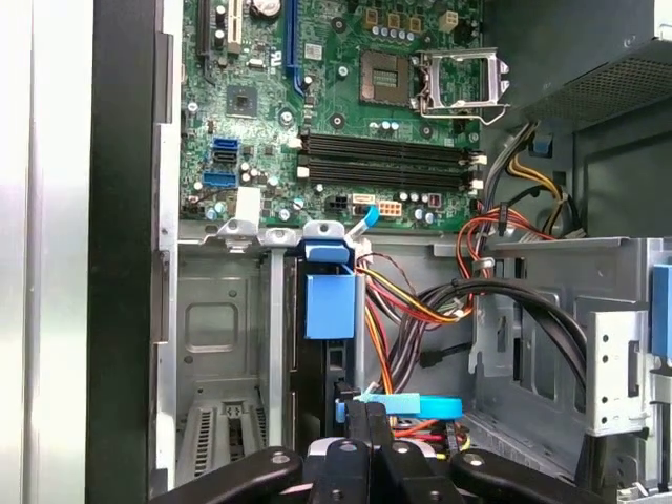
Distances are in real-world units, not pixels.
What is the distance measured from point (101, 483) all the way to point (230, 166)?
0.707ft

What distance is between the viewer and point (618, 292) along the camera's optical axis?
0.23 metres

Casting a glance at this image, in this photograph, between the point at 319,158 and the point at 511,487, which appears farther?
the point at 319,158

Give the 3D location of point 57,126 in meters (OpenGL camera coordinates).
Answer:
(-0.196, 0.092, -0.288)

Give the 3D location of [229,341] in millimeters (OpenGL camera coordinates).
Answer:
(-81, -64, -313)

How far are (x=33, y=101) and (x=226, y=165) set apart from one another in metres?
0.14

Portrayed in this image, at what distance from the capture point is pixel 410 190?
0.33 m

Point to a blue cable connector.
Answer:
(404, 405)

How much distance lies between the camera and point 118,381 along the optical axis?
13.6cm

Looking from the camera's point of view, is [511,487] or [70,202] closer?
[511,487]

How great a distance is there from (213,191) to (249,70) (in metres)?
0.10

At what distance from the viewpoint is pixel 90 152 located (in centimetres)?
13.4

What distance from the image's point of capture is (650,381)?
211mm

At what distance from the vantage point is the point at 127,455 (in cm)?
13.6

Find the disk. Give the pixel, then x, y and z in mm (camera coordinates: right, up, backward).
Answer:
(328, 307), at (-3, -20, -171)

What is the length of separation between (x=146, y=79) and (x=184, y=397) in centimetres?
23.5

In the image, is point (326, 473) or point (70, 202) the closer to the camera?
point (326, 473)

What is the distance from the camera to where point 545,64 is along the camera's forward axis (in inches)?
11.57

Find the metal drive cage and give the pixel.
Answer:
(215, 326)

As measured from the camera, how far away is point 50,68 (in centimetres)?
28.6
